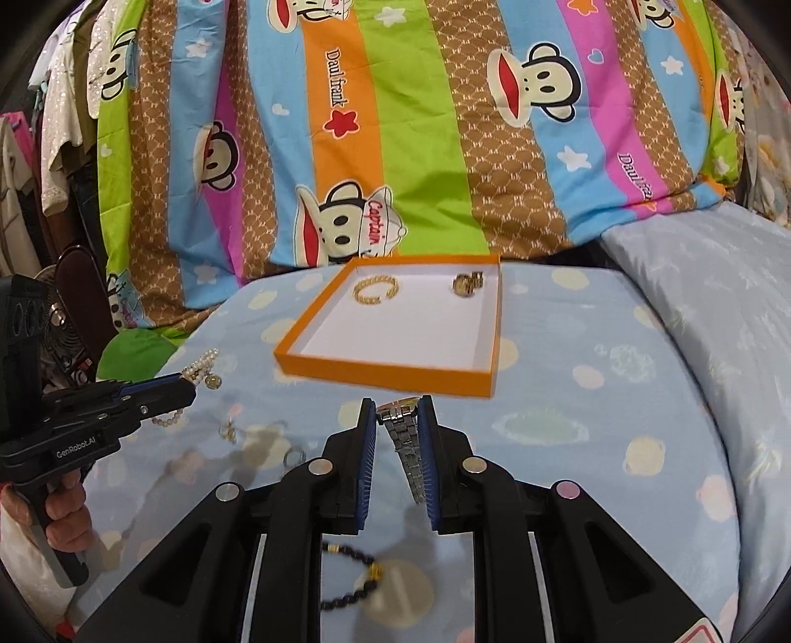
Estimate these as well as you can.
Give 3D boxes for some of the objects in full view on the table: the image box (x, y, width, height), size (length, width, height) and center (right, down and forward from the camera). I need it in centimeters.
- orange box lid: [273, 255, 229, 142], [21.9, 18.8, 3.0], [-0.2, -0.7, 32.5] cm

